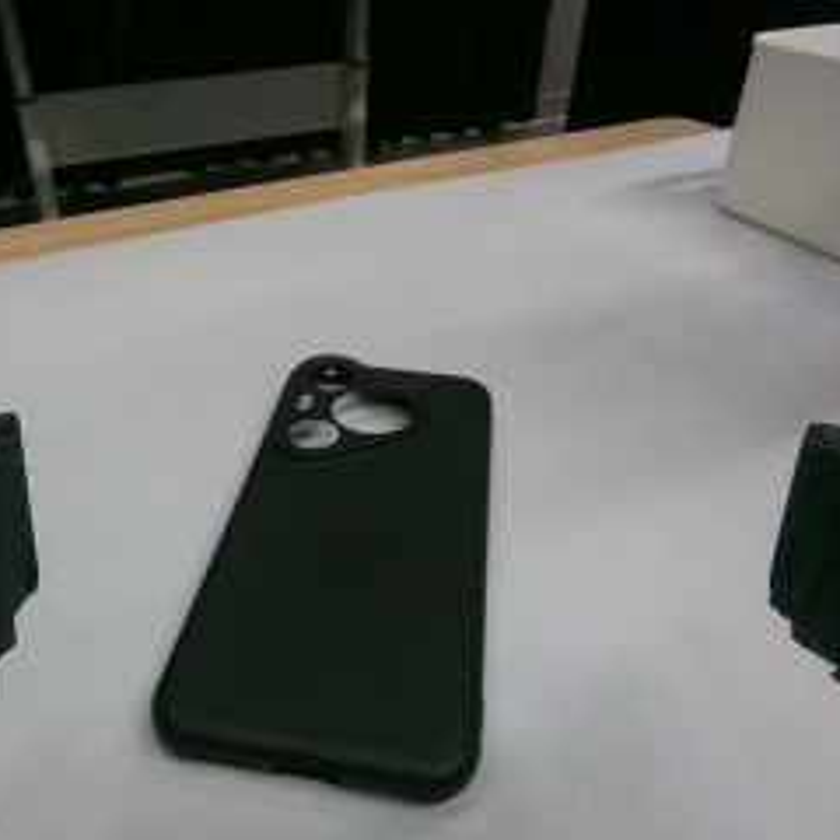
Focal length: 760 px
Can I get the width of the black phone case in m?
0.075
Quick one: depth of the black phone case in m?
0.214
